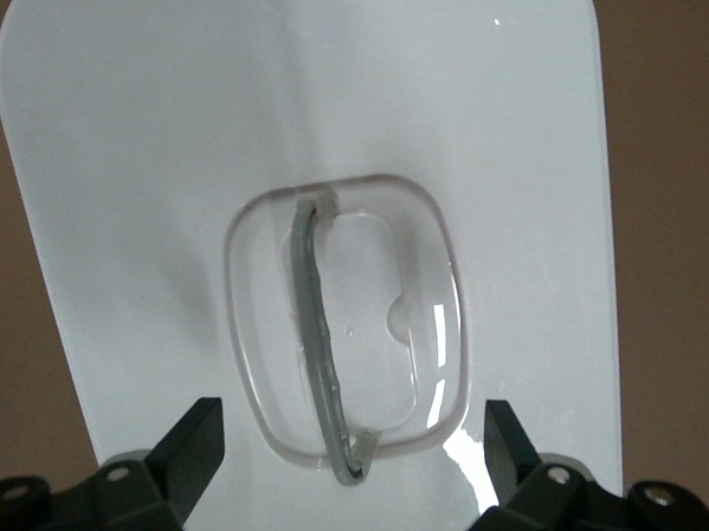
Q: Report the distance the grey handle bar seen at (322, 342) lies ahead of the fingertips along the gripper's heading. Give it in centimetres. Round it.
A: 3 cm
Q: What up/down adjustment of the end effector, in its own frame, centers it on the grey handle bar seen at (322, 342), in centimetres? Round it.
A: up by 2 cm
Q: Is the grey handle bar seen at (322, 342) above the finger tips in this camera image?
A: yes
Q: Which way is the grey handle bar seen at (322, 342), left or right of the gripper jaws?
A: left
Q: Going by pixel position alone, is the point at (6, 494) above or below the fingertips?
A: below
